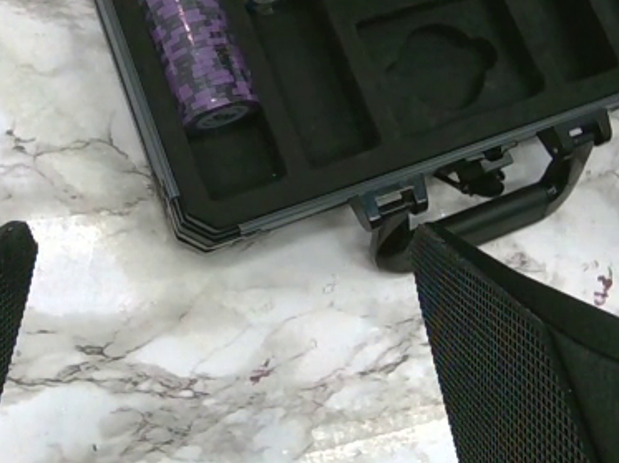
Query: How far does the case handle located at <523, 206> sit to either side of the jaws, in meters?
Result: right 0.163
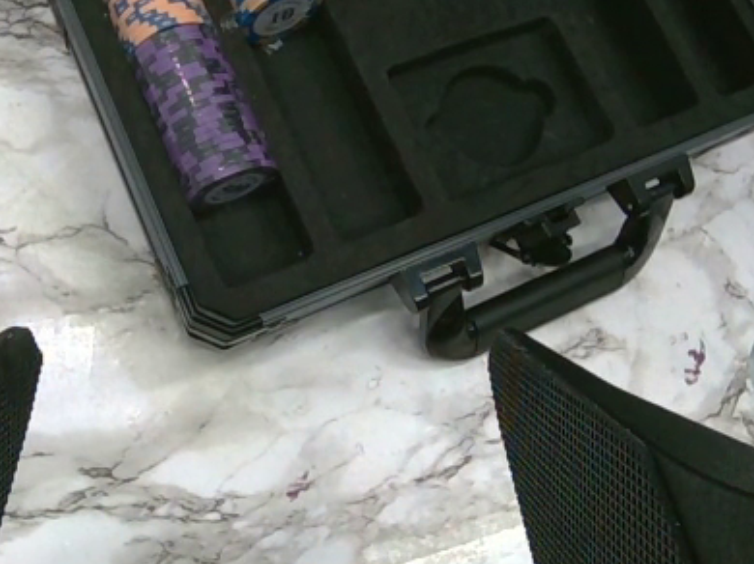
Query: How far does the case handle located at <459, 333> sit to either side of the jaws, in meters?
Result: right 0.080
